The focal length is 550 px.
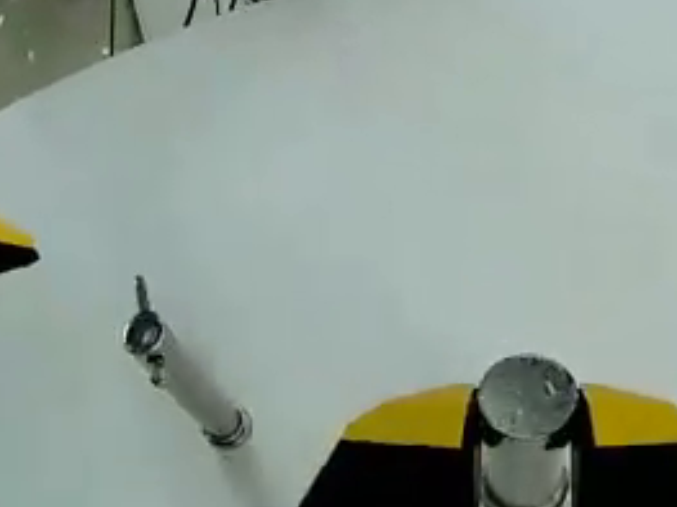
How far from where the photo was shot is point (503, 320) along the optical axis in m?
0.20

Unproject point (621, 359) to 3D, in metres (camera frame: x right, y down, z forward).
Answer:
(0.098, 0.041, 0.174)

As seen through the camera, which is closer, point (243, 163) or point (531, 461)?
point (531, 461)

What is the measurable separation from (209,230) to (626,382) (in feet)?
0.61

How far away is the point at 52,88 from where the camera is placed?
0.38 m

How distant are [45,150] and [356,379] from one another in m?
0.26

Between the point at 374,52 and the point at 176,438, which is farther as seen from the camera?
the point at 374,52

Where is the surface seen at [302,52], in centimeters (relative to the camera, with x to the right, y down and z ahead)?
(-2.8, -13.2, 35.1)

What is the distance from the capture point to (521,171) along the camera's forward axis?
24.6 cm

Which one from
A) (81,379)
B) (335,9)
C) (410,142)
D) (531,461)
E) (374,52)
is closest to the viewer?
(531,461)

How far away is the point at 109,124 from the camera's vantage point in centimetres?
32.9

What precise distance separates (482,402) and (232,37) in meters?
0.35

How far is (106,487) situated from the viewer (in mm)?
176

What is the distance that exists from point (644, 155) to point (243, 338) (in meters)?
0.21

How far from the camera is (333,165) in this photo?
269mm

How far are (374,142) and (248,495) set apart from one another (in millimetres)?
182

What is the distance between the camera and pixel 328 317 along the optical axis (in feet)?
0.69

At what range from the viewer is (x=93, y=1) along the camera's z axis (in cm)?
261.6

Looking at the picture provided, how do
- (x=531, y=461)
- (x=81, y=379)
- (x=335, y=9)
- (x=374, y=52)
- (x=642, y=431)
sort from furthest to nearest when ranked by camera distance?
(x=335, y=9)
(x=374, y=52)
(x=81, y=379)
(x=531, y=461)
(x=642, y=431)

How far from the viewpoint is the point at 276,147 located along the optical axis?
0.29 metres

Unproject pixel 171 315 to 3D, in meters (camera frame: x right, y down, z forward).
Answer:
(-0.072, 0.028, 0.223)

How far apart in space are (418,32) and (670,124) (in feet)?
0.60

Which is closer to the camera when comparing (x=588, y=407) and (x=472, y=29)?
(x=588, y=407)
